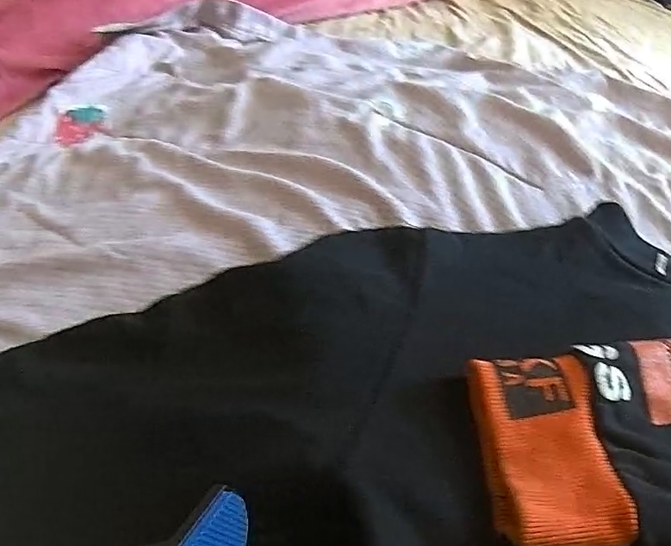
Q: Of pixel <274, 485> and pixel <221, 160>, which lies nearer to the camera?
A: pixel <274, 485>
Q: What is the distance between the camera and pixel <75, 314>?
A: 25.2 cm
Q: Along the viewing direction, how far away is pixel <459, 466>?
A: 17.9 cm
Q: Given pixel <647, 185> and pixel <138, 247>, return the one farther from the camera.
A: pixel <647, 185>
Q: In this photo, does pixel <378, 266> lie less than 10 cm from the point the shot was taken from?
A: no
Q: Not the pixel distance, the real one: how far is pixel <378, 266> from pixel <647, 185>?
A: 24.6 cm
